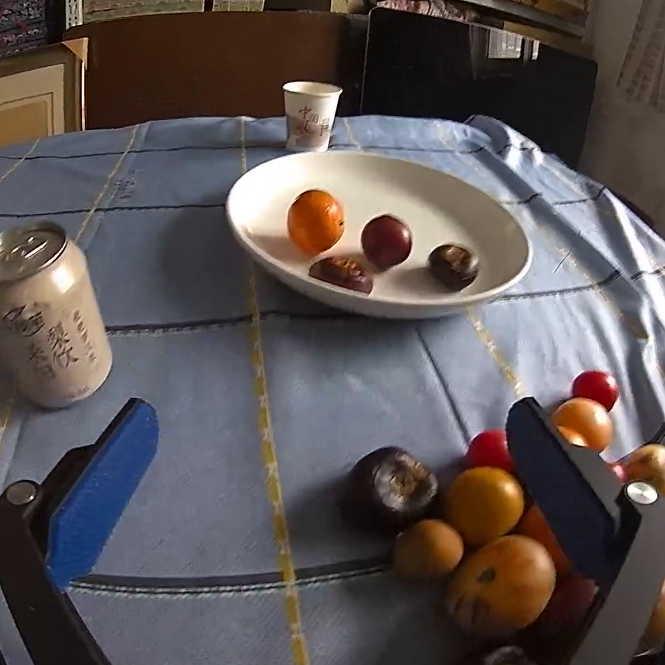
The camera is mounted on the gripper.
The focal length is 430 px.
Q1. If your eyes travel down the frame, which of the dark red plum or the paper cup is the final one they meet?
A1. the dark red plum

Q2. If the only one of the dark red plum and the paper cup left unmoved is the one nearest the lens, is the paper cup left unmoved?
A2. no

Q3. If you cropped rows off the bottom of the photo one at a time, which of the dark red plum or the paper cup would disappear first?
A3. the dark red plum

